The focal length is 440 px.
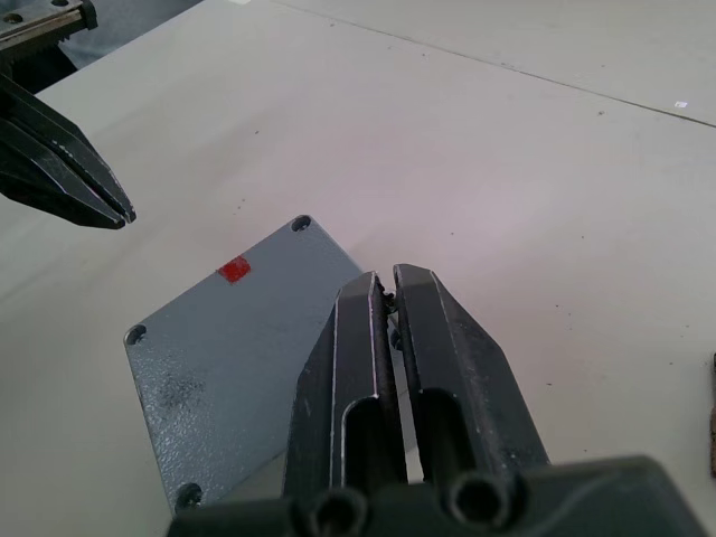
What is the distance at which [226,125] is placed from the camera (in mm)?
318

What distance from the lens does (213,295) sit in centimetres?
14.5

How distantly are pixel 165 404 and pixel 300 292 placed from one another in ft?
0.16

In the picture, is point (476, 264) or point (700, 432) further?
point (476, 264)

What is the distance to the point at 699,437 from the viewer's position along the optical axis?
135 mm

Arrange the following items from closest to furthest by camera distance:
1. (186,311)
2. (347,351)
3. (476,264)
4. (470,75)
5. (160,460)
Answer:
(347,351), (160,460), (186,311), (476,264), (470,75)

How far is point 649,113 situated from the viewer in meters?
0.24

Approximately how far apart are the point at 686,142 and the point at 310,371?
244 millimetres

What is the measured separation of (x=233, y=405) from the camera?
0.388ft

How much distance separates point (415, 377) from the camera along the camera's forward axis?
0.07 meters

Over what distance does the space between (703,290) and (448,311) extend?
15.2cm

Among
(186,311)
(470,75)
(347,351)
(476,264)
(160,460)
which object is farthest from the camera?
(470,75)

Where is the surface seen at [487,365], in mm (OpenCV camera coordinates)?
(20, 15, 67)

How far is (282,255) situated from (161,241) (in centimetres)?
12.8

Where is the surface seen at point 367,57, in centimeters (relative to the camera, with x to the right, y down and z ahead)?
(1.0, -16.9, 34.9)

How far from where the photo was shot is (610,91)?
0.26m

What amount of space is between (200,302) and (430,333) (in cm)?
9.7

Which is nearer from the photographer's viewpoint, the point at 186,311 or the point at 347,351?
the point at 347,351

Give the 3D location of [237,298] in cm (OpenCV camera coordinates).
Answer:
(-3.8, 1.0, 14.3)

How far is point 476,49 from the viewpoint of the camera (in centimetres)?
32.7

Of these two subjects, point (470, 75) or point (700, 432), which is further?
point (470, 75)

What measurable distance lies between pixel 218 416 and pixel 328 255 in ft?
0.20

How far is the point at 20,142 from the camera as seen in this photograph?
0.14 m
